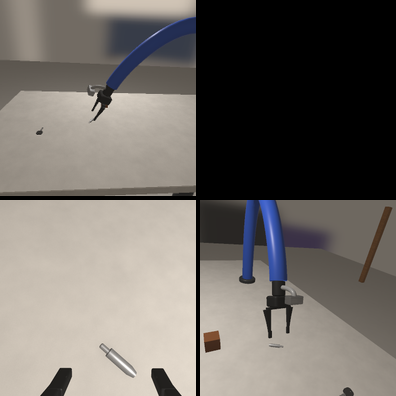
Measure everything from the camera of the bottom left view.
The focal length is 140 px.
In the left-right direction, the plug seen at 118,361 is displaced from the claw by 7 mm right.
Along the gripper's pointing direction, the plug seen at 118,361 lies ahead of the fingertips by 30 mm.
